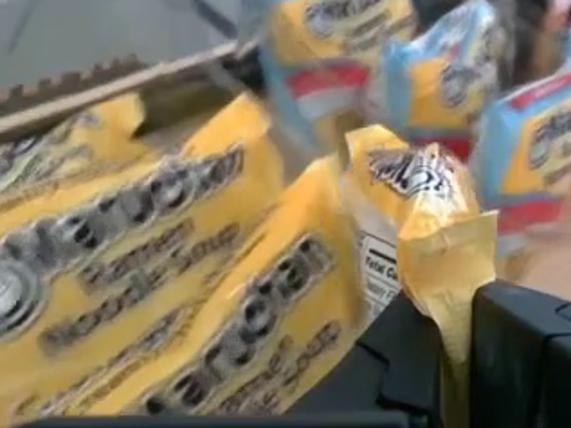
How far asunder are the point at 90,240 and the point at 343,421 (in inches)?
6.23

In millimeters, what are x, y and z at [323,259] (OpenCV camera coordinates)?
(12, 14, 182)

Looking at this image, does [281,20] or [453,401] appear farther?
[281,20]

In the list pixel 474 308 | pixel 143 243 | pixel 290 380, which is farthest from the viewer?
pixel 143 243

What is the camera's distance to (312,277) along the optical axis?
0.179 meters

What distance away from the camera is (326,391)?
0.208 ft

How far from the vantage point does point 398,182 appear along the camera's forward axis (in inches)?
4.48

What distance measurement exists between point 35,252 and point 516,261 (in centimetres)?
21.7

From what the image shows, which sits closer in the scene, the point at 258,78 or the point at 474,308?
the point at 474,308

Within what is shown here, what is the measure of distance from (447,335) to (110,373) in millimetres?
117

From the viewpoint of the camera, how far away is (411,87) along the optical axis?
0.272 m

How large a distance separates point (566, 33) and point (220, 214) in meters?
0.319

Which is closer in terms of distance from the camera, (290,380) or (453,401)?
(453,401)

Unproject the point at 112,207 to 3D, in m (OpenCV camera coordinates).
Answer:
(-0.051, -0.002, 0.187)

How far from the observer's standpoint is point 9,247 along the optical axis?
171 millimetres

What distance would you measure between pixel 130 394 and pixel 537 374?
12.1 centimetres

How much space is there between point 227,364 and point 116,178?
6.9cm

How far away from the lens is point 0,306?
16.9 cm

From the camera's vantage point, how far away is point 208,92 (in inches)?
14.01

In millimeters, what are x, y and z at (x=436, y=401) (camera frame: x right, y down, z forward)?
(17, 21, 63)

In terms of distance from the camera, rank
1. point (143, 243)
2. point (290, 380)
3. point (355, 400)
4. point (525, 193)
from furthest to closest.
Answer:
1. point (525, 193)
2. point (143, 243)
3. point (290, 380)
4. point (355, 400)

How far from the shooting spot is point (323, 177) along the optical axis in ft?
0.634

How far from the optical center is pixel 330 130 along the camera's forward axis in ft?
1.065
